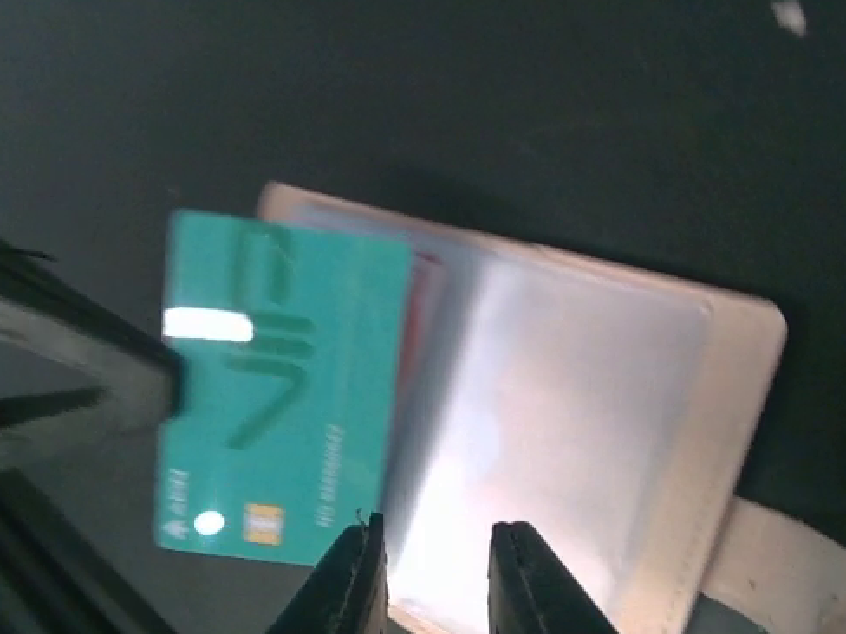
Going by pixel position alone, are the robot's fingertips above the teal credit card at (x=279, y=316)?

No.

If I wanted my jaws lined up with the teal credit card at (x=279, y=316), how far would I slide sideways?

Left 1.4 in.

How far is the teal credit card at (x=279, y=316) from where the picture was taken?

6.2 in.

